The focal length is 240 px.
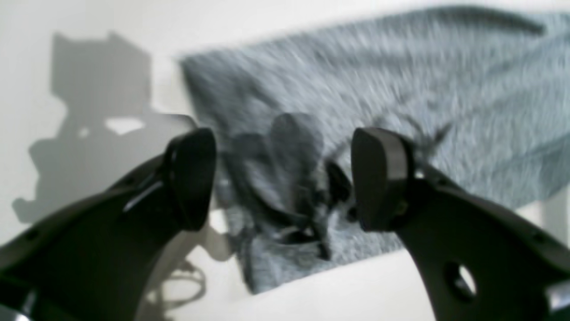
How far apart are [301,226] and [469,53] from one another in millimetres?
173

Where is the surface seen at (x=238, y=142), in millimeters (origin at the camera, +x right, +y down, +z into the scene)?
(-31, -12, 145)

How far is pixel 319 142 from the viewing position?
15.7 cm

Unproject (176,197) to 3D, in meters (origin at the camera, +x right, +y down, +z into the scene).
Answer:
(-0.036, 0.011, 0.077)

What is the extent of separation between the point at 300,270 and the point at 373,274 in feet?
0.187

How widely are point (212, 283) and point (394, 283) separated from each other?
13.3 centimetres

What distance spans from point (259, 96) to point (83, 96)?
0.092 meters

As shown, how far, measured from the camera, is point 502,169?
195mm

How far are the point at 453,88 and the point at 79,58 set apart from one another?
233mm

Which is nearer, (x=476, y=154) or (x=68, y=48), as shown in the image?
(x=68, y=48)

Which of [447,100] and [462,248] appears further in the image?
[447,100]

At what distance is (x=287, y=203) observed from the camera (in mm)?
153

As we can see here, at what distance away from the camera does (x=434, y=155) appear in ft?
0.587

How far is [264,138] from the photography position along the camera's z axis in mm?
149

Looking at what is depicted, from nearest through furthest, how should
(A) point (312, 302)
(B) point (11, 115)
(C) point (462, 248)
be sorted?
(C) point (462, 248) → (B) point (11, 115) → (A) point (312, 302)

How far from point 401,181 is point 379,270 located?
13.1 centimetres

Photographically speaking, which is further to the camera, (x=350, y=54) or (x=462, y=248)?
(x=350, y=54)

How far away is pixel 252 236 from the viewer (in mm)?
151

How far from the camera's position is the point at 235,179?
0.146 meters

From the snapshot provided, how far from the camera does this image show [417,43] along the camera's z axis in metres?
0.164

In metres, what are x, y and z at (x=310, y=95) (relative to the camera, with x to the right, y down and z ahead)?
(0.013, -0.043, 0.152)

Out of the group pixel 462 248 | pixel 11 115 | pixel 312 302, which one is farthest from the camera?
pixel 312 302

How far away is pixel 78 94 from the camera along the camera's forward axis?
0.124m
